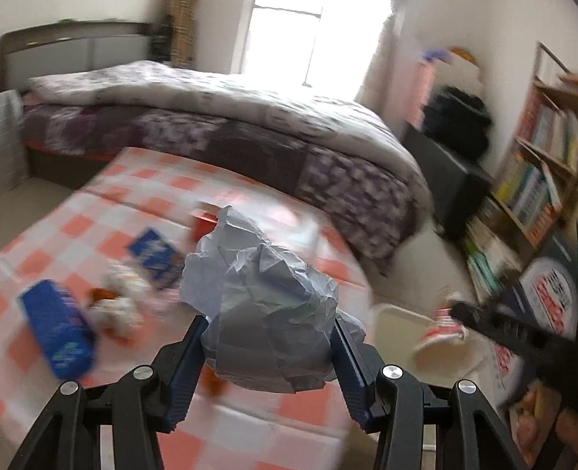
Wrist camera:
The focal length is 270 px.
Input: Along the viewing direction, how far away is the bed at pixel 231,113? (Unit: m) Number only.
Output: 0.678
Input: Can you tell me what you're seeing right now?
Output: I'm holding a crumpled silvery-grey wad in my black gripper above a checked table with blue boxes and other small items on it, in a bedroom.
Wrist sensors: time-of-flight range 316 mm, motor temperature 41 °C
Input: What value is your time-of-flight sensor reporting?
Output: 316 mm
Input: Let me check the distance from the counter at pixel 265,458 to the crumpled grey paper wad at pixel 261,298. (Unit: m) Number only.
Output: 0.210
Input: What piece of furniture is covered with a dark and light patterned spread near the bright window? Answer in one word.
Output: Bed
